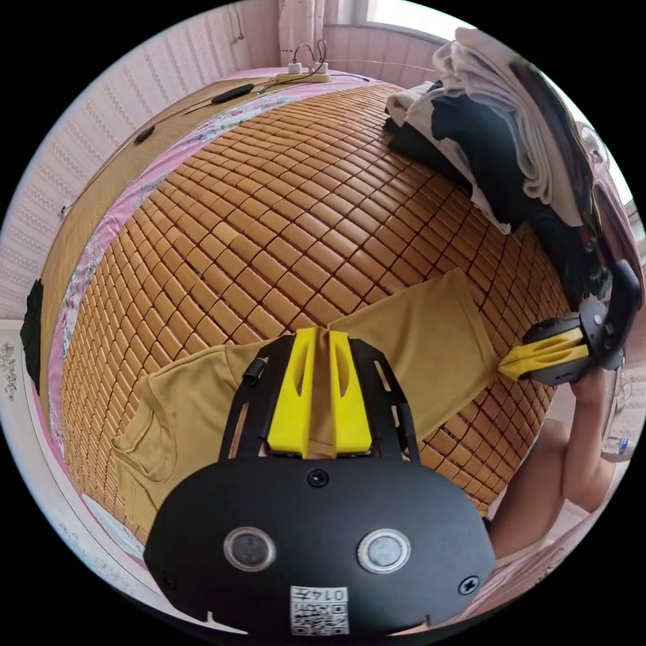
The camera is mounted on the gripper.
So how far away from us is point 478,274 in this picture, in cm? 20.2 cm
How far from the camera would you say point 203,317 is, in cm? 18.8 cm
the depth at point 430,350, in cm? 18.1 cm
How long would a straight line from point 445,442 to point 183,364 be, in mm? 317 mm
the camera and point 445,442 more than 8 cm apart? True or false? true
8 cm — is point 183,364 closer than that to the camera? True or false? false
